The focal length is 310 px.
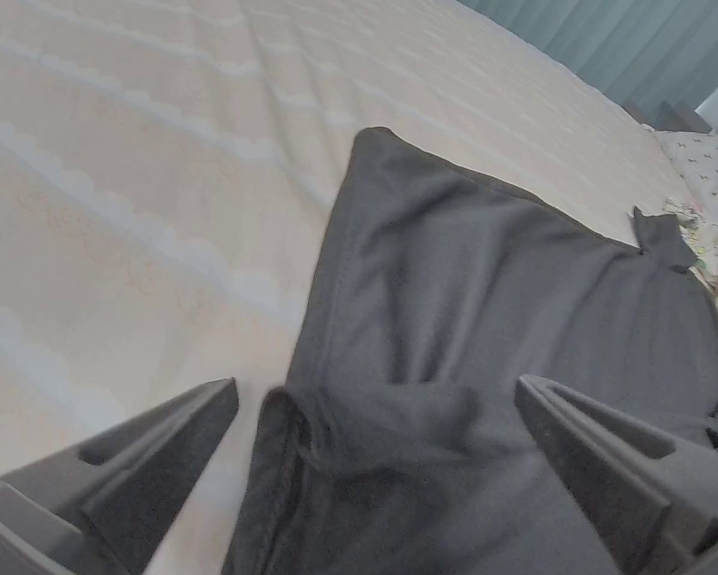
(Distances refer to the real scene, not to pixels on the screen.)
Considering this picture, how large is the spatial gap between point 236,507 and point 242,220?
12.6 cm

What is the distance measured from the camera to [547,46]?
104.7cm

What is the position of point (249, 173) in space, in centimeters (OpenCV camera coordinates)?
(-6.4, -6.4, 16.6)

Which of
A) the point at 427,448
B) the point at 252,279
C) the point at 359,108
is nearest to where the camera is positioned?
the point at 427,448

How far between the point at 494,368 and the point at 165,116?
24.6cm

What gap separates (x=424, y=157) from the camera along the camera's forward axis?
0.646 ft

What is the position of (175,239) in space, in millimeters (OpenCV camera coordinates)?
(-88, -20, 136)

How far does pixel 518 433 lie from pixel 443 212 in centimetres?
13.3

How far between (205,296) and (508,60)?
0.731 m

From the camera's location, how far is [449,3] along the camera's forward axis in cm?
67.2

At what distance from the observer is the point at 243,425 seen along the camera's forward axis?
0.378 feet

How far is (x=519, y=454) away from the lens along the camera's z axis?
13.1 centimetres

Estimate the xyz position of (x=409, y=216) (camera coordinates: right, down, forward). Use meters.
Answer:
(0.029, -0.041, 0.176)

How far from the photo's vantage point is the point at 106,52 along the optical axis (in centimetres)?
16.9

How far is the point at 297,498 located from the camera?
9.9cm

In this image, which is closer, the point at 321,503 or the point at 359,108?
the point at 321,503

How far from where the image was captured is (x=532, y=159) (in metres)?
0.305

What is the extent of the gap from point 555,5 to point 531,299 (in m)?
1.608

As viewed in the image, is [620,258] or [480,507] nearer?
[480,507]

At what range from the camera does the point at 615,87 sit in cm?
109.7

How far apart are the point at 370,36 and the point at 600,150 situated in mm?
462

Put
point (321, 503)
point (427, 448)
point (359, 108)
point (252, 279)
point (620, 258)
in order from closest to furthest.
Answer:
1. point (321, 503)
2. point (427, 448)
3. point (252, 279)
4. point (359, 108)
5. point (620, 258)

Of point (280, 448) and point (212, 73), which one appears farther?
point (212, 73)
